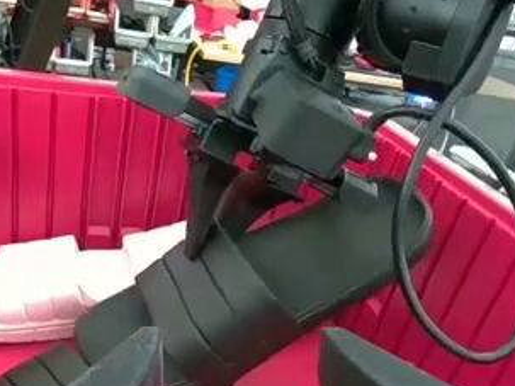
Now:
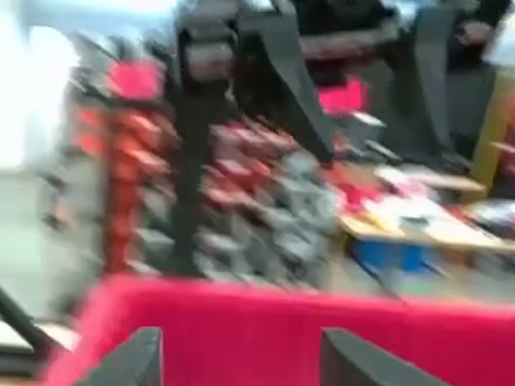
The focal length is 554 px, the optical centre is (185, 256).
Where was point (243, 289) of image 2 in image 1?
[71, 83]
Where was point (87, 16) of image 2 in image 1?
out of view
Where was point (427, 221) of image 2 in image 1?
hidden
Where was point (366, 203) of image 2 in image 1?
[223, 27]
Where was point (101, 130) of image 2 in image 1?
out of view
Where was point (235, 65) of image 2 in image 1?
out of view
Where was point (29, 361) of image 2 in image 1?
out of view
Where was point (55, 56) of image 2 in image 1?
out of view
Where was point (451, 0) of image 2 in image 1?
out of view
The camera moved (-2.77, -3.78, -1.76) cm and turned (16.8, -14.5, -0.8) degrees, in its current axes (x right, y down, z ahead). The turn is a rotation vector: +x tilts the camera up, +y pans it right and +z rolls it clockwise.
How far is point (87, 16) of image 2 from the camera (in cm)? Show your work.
Match in image 1: out of view, so can't triangulate
Estimated depth ≈ 503.9 cm
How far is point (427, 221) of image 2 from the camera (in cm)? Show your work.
Match in image 1: hidden, so can't triangulate
Estimated depth ≈ 235.3 cm
